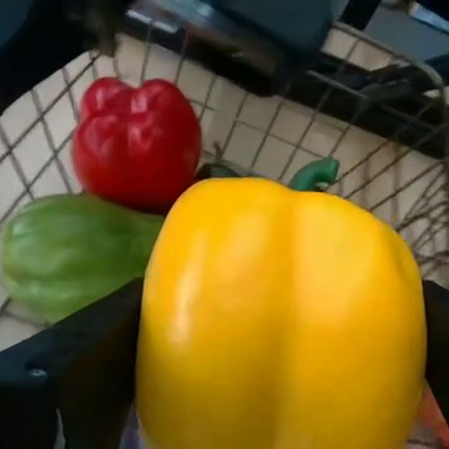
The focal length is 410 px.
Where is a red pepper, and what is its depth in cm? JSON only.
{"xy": [136, 139], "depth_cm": 21.1}
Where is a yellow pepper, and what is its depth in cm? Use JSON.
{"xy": [281, 312], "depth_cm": 8.6}
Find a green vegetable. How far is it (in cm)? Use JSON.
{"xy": [70, 252], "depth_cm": 18.6}
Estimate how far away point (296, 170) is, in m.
0.339
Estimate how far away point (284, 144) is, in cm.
35.4
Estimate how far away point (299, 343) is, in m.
0.084
